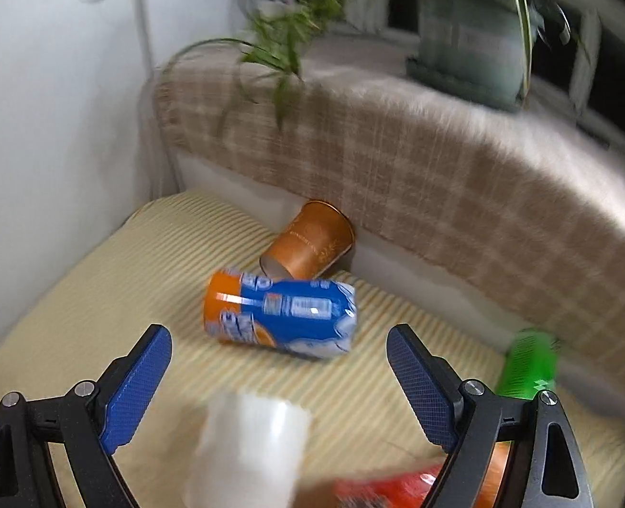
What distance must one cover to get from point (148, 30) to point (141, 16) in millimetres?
27

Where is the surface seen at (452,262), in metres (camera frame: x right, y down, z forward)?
(0.132, 0.008, 0.256)

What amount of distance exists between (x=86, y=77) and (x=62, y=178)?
0.482 feet

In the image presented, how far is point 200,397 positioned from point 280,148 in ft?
0.839

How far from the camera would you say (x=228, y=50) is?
328 mm

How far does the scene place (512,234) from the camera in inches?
7.89

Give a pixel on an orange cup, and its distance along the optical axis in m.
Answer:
(308, 242), 0.290 m

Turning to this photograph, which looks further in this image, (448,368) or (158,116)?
(158,116)

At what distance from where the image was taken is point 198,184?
428 mm

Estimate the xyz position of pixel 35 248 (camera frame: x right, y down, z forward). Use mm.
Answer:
(-400, -4, 286)

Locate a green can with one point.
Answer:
[527,368]

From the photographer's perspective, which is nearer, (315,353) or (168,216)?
(315,353)

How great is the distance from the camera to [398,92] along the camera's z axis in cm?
21.1

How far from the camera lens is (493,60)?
20.1cm

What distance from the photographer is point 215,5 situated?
0.332 m

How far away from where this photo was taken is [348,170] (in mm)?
264

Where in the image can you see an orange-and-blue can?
(280, 315)

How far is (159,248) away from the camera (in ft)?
1.115

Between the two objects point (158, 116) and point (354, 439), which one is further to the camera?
point (158, 116)

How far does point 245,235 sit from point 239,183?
0.072 meters
